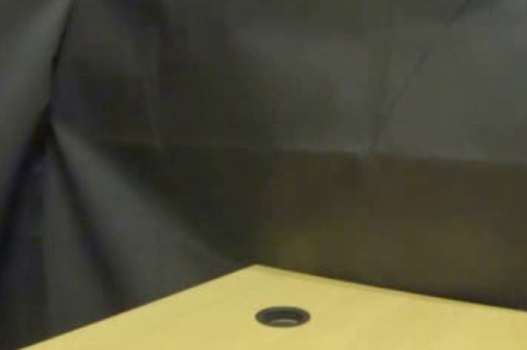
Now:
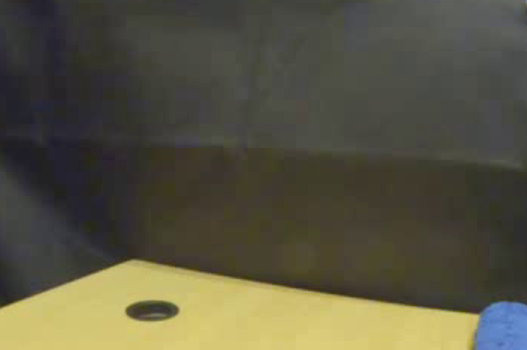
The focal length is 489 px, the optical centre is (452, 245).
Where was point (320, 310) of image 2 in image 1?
[454, 317]
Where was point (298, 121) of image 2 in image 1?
[430, 128]
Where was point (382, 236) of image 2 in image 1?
[518, 243]
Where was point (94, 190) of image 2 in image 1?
[215, 197]
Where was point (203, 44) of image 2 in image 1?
[326, 52]
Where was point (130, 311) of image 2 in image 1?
[259, 317]
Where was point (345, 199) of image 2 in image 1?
[480, 207]
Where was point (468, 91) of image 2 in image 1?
out of view
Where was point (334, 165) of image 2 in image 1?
[469, 172]
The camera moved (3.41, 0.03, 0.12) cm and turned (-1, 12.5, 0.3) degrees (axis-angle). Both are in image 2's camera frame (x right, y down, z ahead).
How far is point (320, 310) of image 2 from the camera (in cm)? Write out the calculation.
Match in image 1: (454, 317)
Lens distortion: too large to triangulate
Estimated depth ~ 54.9 cm
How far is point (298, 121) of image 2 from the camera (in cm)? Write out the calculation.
Match in image 1: (430, 128)
Lens distortion: too large to triangulate
Estimated depth ~ 52.9 cm
